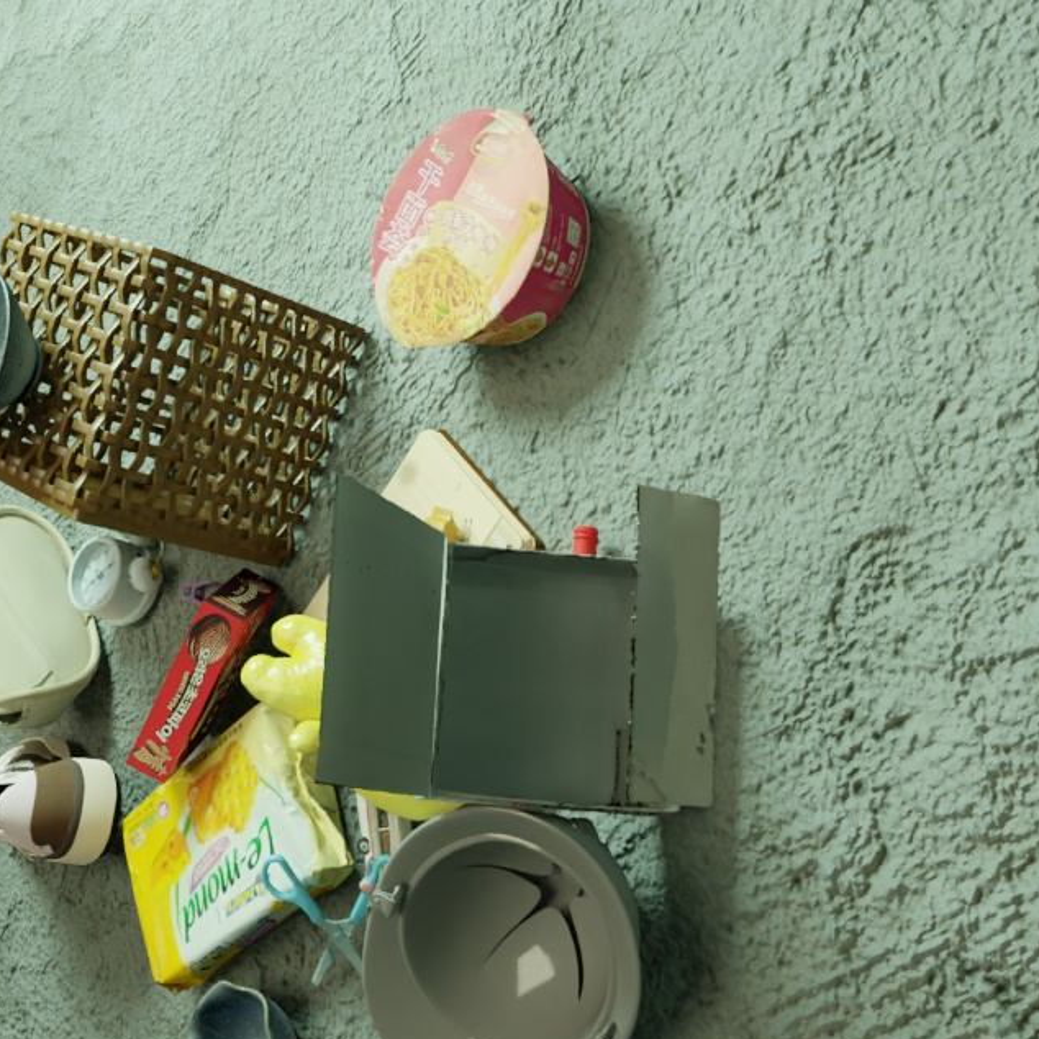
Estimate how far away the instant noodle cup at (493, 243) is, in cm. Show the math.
Edge pixels: (480, 109), (480, 344)
Actual size ≈ 17.5 cm
Apparent size = 344 - 109 = 235 px
Focal length ≈ 1500 px
Depth = focal length × actual size / apparent size = 1500 × 17.5 / 235 = 111.7 cm
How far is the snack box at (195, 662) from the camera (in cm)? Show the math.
Edge pixels: (256, 574), (143, 774)
Actual size ≈ 19.0 cm
Apparent size = √((256 - 143)² + (774 - 574)²) = 230 px
Depth = focal length × actual size / apparent size = 1500 × 19.0 / 230 = 123.9 cm
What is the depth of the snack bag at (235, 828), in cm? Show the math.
Edge pixels: (141, 928), (333, 789)
Actual size ≈ 19.3 cm
Apparent size = √((333 - 141)² + (928 - 789)²) = 237 px
Depth = focal length × actual size / apparent size = 1500 × 19.3 / 237 = 122.2 cm
